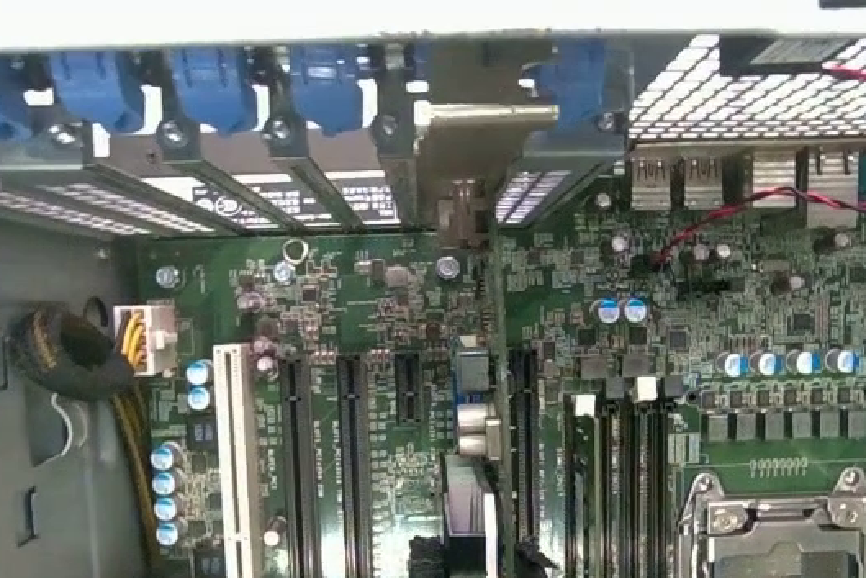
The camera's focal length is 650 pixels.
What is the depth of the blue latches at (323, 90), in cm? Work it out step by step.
True size ≈ 1.1 cm
Edge pixels: (292, 91), (359, 89)
Apparent size = √((359 − 292)² + (91 − 89)²) = 67 px
Distance = focal length × true size / apparent size = 650 × 1.1 / 67 = 10.7 cm
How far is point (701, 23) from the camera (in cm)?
8.1
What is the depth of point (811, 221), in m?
0.202
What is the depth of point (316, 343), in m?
0.231
